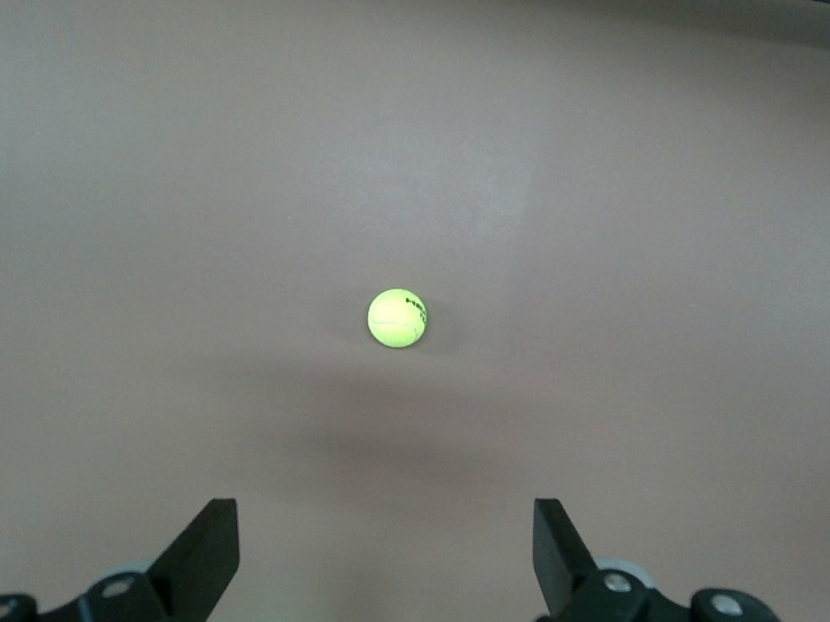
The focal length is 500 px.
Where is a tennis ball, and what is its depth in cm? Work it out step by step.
Position in the image: (396, 311)
Opposite edges: (368, 318), (427, 318)
Apparent size = 427 - 368 = 59 px
True size: about 6.4 cm
Distance from the camera = focal length * true size / apparent size = 500 * 6.4 / 59 = 54.2 cm
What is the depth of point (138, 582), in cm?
10.8
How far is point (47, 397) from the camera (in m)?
0.61
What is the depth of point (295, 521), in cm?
62.8
